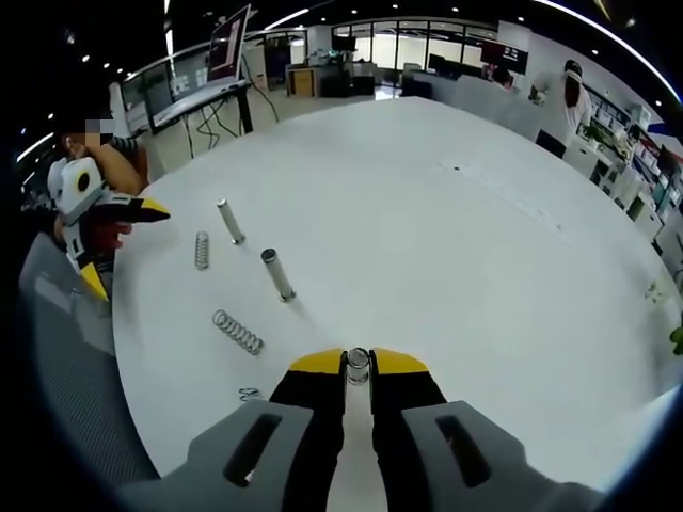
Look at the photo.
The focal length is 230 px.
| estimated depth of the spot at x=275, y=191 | 31.1 centimetres |
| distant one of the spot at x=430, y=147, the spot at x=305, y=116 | the spot at x=305, y=116 |
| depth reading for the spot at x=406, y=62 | 362.6 centimetres |
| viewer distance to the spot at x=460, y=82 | 75.8 centimetres |
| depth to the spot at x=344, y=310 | 18.9 centimetres |
